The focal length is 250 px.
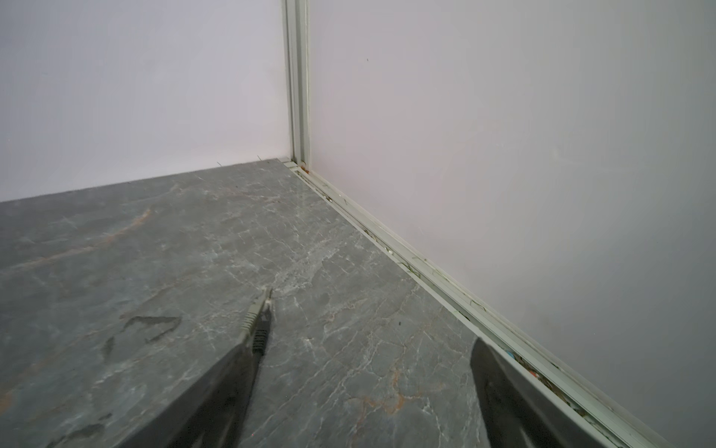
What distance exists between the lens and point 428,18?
0.907ft

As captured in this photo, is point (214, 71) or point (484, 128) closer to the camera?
point (484, 128)

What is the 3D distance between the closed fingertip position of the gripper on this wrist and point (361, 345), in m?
0.13

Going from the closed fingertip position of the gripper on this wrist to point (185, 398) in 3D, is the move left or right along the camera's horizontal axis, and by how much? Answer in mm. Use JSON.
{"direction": "left", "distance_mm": 45}

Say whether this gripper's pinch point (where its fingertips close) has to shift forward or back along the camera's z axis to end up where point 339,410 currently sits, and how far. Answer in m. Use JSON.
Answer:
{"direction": "forward", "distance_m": 0.079}

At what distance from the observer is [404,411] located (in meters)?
0.18

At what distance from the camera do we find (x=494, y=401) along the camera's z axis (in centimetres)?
8.1

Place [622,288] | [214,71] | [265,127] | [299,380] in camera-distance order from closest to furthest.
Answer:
[299,380] < [622,288] < [214,71] < [265,127]

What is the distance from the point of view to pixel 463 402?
184 mm

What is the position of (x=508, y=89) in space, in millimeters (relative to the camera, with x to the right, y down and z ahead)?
(138, -111, 237)

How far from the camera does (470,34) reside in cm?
24.8

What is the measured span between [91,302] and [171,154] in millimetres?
282

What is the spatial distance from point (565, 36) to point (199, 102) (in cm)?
49.3

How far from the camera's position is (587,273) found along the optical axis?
8.80 inches

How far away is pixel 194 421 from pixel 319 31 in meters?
0.49

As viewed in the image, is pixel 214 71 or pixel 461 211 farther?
pixel 214 71

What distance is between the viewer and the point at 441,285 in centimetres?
29.3

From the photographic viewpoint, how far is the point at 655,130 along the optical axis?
6.85 inches

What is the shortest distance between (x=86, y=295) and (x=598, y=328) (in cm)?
46.0

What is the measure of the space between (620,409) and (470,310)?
5.37 inches

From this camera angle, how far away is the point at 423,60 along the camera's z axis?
0.967 feet

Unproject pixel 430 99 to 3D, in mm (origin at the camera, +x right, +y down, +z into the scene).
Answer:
(82, -130, 301)

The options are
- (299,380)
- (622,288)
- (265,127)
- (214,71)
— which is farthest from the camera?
(265,127)

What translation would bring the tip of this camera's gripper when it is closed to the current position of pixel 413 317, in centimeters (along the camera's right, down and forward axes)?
(5.0, 4.0, 14.4)

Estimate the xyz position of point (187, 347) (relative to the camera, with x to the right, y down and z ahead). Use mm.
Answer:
(-136, 97, 196)

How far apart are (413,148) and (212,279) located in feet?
0.91

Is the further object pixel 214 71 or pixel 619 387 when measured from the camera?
pixel 214 71
